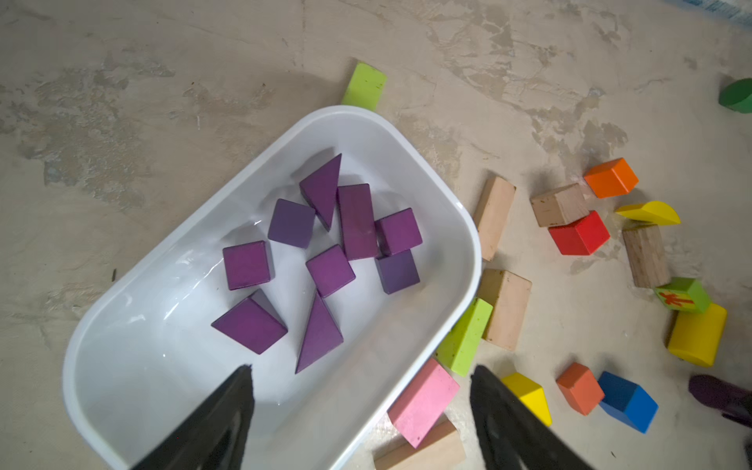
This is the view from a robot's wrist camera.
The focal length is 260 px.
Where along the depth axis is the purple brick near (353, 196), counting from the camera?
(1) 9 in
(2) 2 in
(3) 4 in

1

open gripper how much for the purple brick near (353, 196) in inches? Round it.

1 in

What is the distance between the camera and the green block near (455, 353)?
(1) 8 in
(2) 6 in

1

